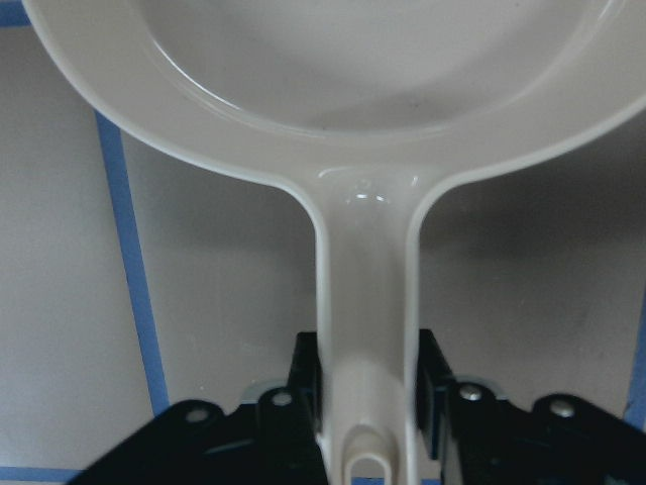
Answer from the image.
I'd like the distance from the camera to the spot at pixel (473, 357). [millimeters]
225 mm
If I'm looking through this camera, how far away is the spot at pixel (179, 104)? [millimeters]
174 mm
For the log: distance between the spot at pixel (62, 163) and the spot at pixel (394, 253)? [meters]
0.159 m
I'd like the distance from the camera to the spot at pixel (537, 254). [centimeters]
20.8 cm
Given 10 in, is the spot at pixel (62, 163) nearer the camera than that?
yes
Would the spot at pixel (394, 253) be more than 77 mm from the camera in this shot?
yes
